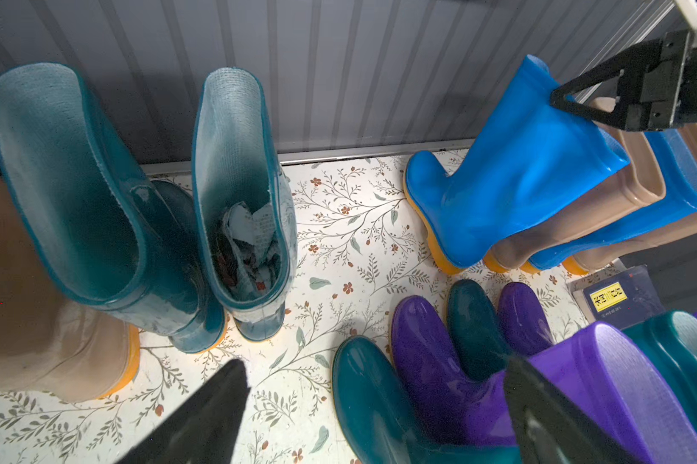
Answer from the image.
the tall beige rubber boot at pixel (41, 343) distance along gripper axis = 2.7 in.
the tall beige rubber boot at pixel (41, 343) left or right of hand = Left.
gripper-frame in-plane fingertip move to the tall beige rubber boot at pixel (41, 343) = Left 8.8 in, down 2.9 in.
